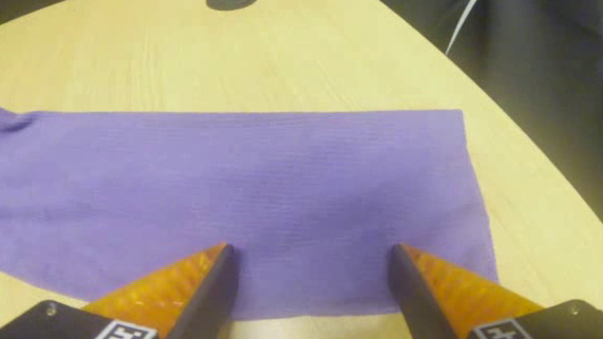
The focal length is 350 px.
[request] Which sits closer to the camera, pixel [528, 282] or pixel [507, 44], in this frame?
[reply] It's pixel [528, 282].
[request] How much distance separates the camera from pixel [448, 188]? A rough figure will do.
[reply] Its depth is about 16 centimetres.
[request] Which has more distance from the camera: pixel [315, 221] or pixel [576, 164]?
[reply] That would be pixel [576, 164].
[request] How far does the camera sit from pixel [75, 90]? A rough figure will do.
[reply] Its depth is about 21 centimetres.
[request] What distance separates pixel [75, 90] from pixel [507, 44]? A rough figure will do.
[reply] That's roughly 57 centimetres.
